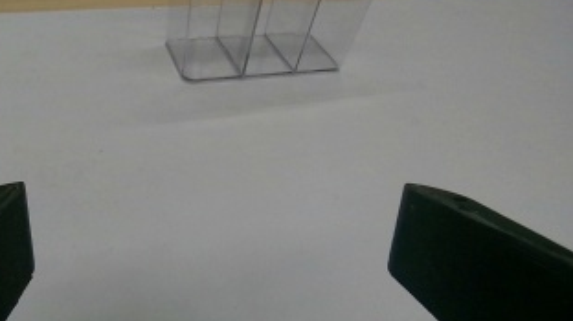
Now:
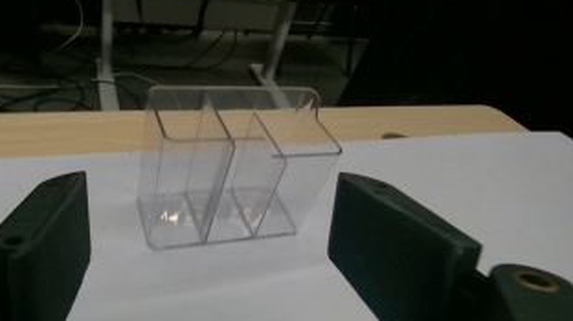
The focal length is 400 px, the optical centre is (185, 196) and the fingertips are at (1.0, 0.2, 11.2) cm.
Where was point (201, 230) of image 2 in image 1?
[237, 65]
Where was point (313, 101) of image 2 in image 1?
out of view
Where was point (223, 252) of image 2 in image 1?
[262, 84]
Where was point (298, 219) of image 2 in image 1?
[338, 59]
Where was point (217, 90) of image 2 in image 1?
out of view
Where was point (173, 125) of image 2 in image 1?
out of view
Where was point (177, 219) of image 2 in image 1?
[210, 56]
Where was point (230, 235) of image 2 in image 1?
[269, 70]
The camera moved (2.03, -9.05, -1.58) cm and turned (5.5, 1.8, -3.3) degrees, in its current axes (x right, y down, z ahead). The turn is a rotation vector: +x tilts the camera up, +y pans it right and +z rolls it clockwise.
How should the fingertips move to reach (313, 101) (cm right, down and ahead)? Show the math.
Match in image 1: out of view, so can't triangulate
Estimated depth: about 30.0 cm
Right of the camera = (x - centre x) * depth / focal length = (313 - 185) * 30.0 / 400 = 9.6 cm
Down from the camera = (y - centre y) * depth / focal length = (101 - 196) * 30.0 / 400 = -7.1 cm
From the fingertips = (right, down, depth) - fingertips = (9.6, -7.1, 30.0) - (1.0, 0.2, 11.2) = (8.6, -7.3, 18.8) cm
Between the fingers? no
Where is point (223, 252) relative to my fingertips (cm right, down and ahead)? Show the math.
Match in image 1: (262, 84)
Lens distortion: small
Without the rotation = (262, 84) rotated by (-5.5, -1.8, 3.3) degrees = (253, 129)
Shift in y = 129 - 252 = -123 px
Pixels from centre = 129 - 196 = -67 px
Depth = (focal length * move down - pixels from centre * move ahead) / shift = (400 * (-9.05) - (-67) * (-1.58)) / (-123) = (-3620 - 105.86) / (-123) = -3725.86 / (-123) = 30.3 cm
Right of the camera = (x - centre x) * depth / focal length = (223 - 185) * 30.3 / 400 = 2.9 cm
Down from the camera = (y - centre y) * depth / focal length = (252 - 196) * 30.3 / 400 = 4.2 cm
From the fingertips = (right, down, depth) - fingertips = (2.9, 4.2, 30.3) - (1.0, 0.2, 11.2) = (1.9, 4.0, 19.1) cm
Between the fingers? no
